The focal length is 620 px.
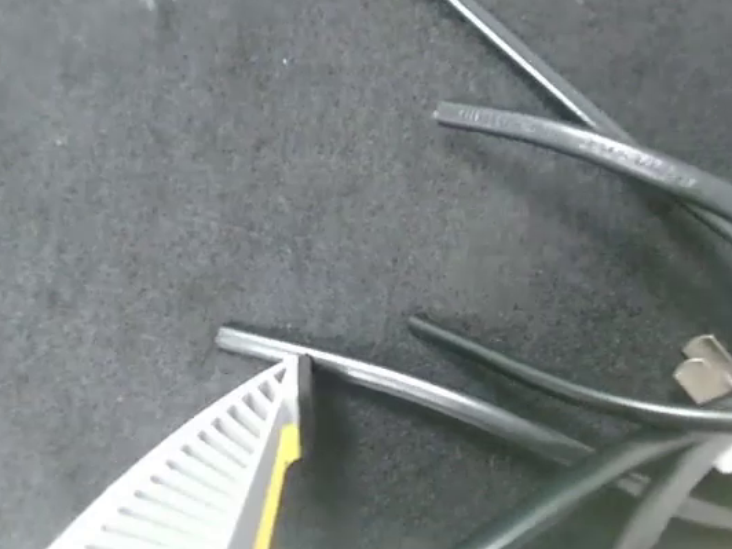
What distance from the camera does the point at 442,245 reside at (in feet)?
0.416

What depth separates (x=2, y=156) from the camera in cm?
12.6

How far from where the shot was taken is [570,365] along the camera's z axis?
0.127 metres

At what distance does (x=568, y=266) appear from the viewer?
0.127 m

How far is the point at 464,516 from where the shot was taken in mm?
126

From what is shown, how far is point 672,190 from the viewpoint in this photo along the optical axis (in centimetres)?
10.6

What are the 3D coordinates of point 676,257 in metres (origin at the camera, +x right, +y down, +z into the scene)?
(0.062, -0.003, 0.128)

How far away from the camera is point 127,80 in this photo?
126mm

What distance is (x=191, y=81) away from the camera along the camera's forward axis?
126 mm

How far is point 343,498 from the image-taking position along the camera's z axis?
0.125 meters

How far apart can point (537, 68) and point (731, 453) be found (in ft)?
0.257

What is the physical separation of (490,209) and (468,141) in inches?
0.58

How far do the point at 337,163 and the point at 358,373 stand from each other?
4.3 cm

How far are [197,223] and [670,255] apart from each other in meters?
0.095

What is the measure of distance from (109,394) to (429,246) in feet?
0.234

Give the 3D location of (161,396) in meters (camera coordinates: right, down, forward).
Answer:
(-0.041, 0.025, 0.125)

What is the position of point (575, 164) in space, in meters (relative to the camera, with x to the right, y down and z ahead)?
(0.042, -0.022, 0.128)

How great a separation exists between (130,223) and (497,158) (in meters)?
0.076
